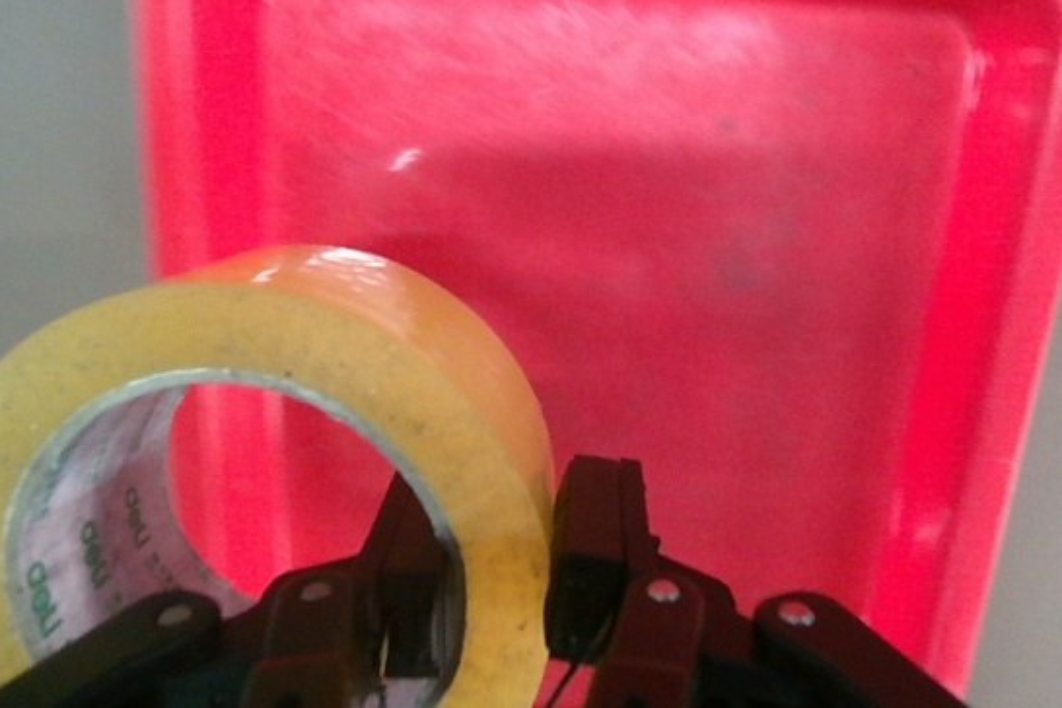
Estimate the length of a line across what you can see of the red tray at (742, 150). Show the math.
Physical size ≈ 26.8 cm
Edges: (145, 104), (1051, 315)
Size in pixels = √((1051 - 145)² + (315 - 104)²) = 930 px
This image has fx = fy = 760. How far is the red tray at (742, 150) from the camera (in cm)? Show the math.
Depth = focal length · physical size / size in pixels = 760 · 26.8 / 930 = 21.9 cm
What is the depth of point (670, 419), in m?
0.26
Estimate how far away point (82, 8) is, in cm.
23.0
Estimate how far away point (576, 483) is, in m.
0.14
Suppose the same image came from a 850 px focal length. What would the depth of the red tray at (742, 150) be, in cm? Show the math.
Depth = focal length · physical size / size in pixels = 850 · 26.8 / 930 = 24.5 cm
